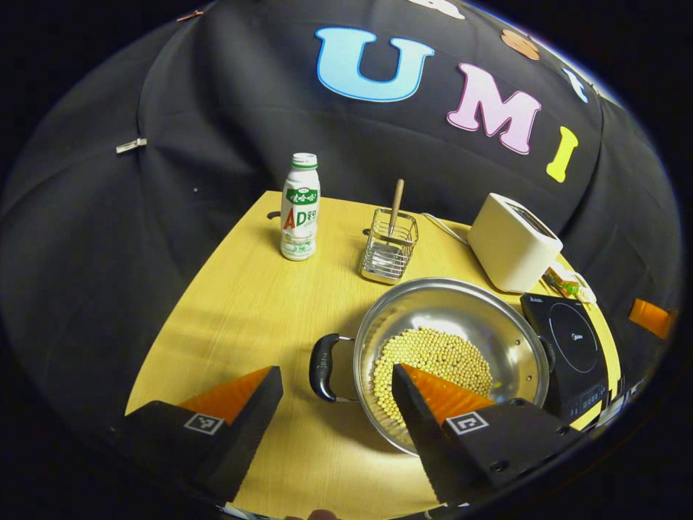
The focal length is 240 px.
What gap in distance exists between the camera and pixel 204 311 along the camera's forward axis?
27.3 centimetres

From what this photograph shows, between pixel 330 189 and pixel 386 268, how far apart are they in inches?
16.53

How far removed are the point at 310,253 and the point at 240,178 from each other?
0.43m

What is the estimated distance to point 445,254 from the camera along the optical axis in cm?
51.4

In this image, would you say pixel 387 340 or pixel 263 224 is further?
pixel 263 224

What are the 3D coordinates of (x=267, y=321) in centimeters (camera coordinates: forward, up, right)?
(28.8, -9.4, -10.6)

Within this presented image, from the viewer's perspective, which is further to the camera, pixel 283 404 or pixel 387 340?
pixel 387 340

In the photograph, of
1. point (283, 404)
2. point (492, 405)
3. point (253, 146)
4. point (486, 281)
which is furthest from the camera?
point (253, 146)

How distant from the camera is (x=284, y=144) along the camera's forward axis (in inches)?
22.58

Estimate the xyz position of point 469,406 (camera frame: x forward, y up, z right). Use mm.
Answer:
(79, -80, 61)

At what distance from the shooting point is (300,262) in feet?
1.32

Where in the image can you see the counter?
[250,303]

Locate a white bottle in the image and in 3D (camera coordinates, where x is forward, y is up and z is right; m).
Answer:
(299, 209), at (0.342, 0.089, -0.072)

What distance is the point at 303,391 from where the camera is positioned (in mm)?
218

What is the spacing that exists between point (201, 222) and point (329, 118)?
0.55 metres

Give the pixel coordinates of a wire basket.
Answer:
(389,247)

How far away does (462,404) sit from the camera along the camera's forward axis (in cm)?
8.3

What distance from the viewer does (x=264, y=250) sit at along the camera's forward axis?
412mm

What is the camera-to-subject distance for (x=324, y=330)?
0.30 meters

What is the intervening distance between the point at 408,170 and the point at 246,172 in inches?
19.54
